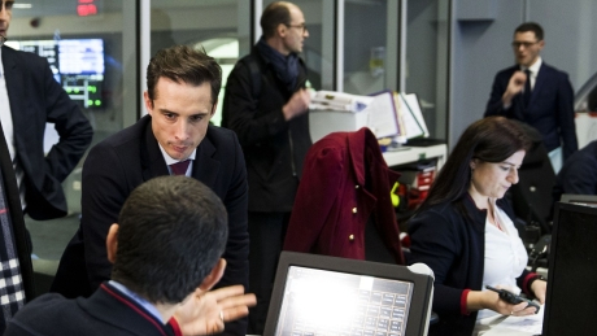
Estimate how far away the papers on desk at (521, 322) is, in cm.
267.4
